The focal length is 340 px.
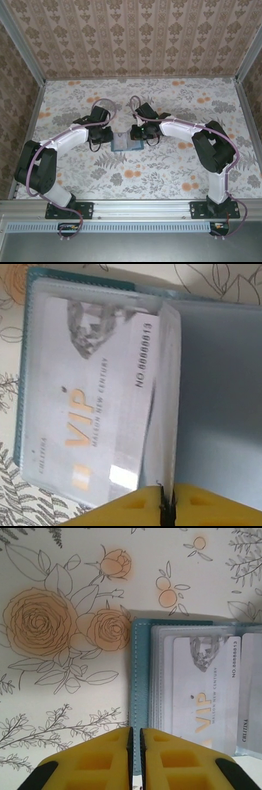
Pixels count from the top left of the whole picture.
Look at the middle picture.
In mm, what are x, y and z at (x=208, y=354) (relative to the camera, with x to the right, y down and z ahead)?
(28, -15, 120)

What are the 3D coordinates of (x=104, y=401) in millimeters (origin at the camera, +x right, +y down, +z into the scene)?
(-11, 2, 141)

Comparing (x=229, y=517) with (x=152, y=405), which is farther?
(x=152, y=405)

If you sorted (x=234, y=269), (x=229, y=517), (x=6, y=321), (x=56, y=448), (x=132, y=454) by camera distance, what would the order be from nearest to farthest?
(x=229, y=517) → (x=234, y=269) → (x=132, y=454) → (x=56, y=448) → (x=6, y=321)

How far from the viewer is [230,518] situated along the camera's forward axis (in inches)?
2.78

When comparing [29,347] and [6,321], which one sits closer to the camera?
[29,347]

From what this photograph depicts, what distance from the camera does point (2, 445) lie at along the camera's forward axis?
0.680ft

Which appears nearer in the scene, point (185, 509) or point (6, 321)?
point (185, 509)

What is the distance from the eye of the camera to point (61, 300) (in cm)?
14.4

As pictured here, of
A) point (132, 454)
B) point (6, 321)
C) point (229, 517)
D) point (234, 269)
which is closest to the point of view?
point (229, 517)

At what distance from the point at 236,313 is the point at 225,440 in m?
0.046

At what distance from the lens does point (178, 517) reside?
0.234ft

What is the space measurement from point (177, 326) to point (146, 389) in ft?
0.095

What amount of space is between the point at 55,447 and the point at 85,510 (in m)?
0.040

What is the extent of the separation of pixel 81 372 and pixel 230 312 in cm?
6.6

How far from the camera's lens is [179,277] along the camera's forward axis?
12.6 centimetres

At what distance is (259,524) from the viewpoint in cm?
6.7

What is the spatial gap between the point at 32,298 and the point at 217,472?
10.9 cm

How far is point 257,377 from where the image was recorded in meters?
0.112

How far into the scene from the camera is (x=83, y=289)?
0.460 feet

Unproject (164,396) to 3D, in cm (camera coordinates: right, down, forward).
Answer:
(1.2, 0.0, 12.4)

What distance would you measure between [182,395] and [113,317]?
0.041 meters

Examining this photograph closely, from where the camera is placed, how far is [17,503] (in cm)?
20.9
